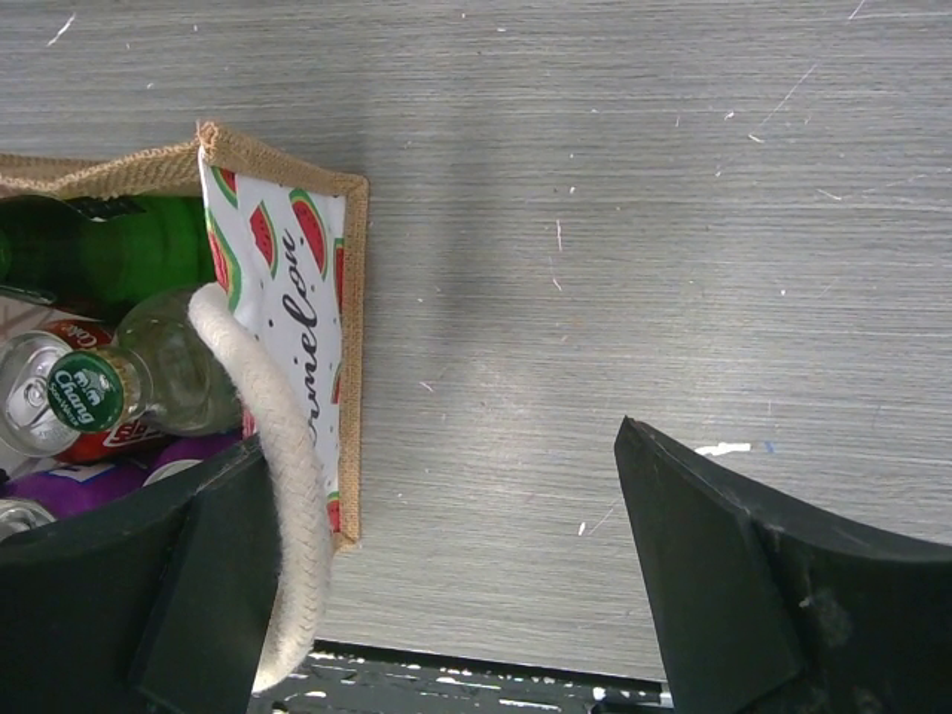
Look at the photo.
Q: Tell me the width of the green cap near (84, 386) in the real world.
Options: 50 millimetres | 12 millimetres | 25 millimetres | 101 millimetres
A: 25 millimetres
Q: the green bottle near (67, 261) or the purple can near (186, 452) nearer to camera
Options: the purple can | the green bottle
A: the green bottle
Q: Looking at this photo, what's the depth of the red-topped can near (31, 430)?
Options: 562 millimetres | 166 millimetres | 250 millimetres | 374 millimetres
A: 250 millimetres
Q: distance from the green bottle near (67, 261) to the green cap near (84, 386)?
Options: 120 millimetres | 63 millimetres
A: 63 millimetres
